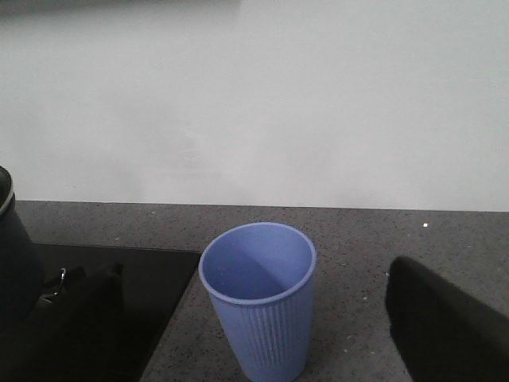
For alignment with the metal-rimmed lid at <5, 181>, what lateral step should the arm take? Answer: Roughly 204 mm left for the metal-rimmed lid at <5, 181>.
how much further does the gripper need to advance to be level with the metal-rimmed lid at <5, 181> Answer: Approximately 207 mm.
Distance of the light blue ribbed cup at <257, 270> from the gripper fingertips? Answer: I'd put it at 208 mm.
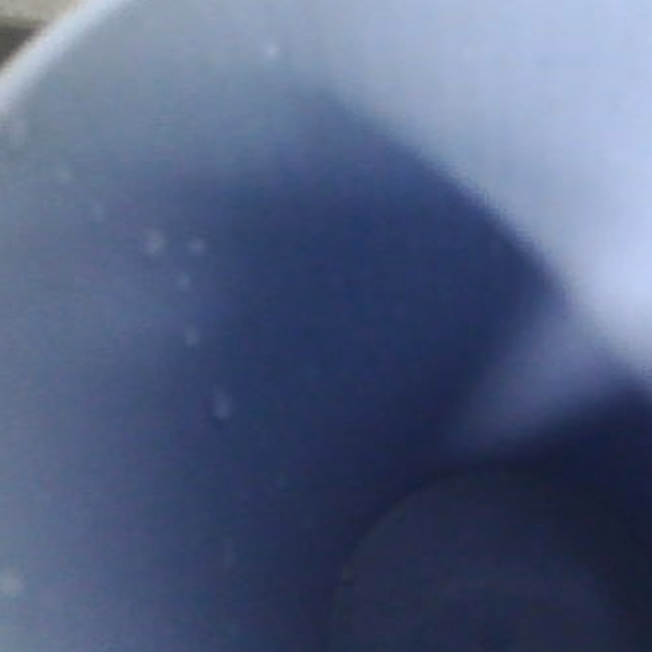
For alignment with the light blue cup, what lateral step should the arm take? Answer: Roughly 17 mm right for the light blue cup.
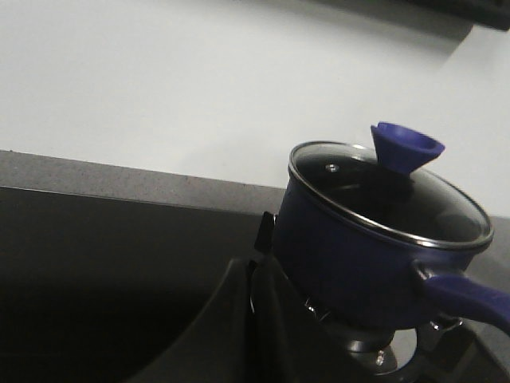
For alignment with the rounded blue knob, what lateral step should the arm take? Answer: Roughly 112 mm right for the rounded blue knob.
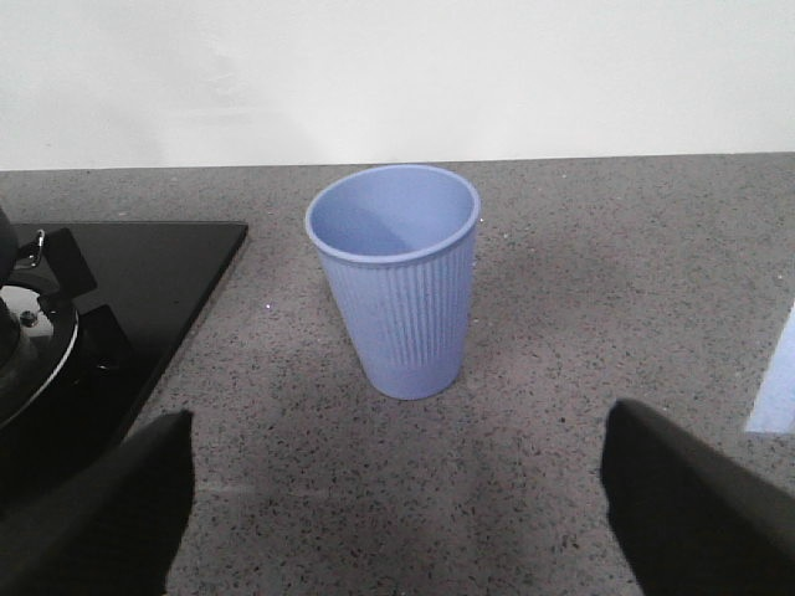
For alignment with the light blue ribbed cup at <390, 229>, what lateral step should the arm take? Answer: Roughly 4 mm left for the light blue ribbed cup.
